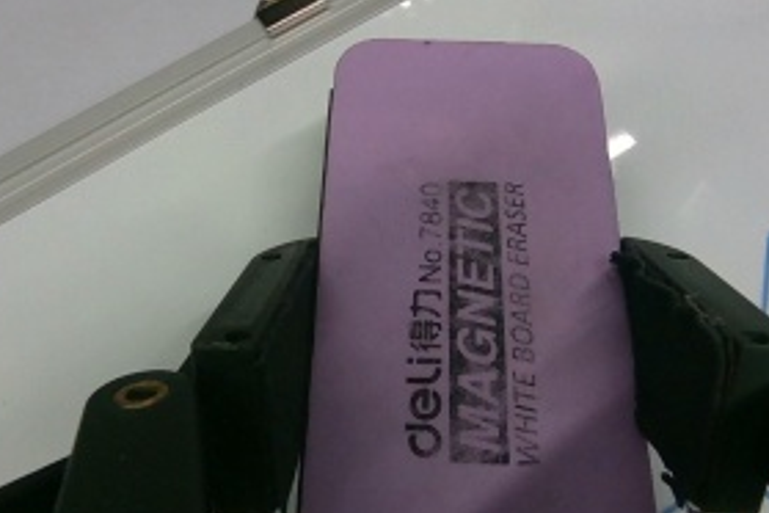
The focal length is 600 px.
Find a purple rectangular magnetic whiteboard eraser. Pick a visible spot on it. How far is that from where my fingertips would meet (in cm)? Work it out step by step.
Where the fingertips would meet: pixel (461, 305), depth: about 11.4 cm
Purple rectangular magnetic whiteboard eraser: pixel (478, 492), depth: about 7.7 cm
Ahead = object depth - fingertip depth = 7.7 - 11.4 = -3.7 cm
Right of the fingertips: about -0.1 cm
Down from the fingertips: about 2.2 cm
Distance = sqrt(ahead^2 + right^2 + down^2) = sqrt((-3.7)^2 + (-0.1)^2 + 2.2^2) = 4.3 cm
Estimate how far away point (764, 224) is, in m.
0.129
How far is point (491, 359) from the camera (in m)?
0.083
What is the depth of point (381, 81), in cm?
10.1
